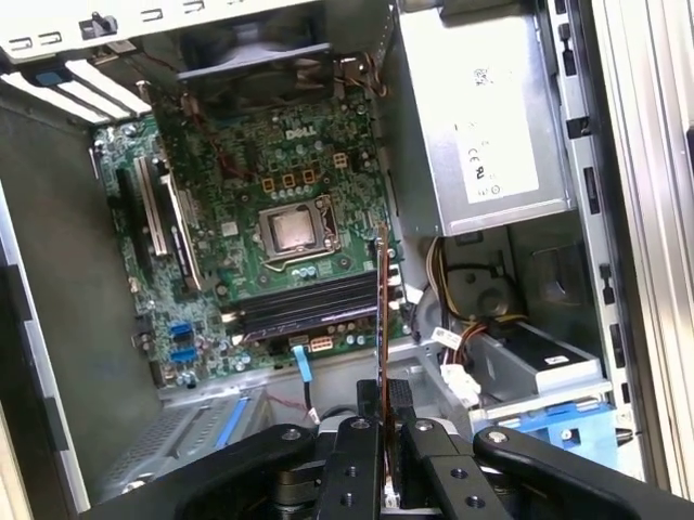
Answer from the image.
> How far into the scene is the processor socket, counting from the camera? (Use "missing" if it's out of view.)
The camera depth at the processor socket is 38.5cm.
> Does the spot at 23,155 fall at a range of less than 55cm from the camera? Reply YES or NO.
YES
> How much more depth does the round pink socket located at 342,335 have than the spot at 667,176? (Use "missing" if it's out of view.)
missing
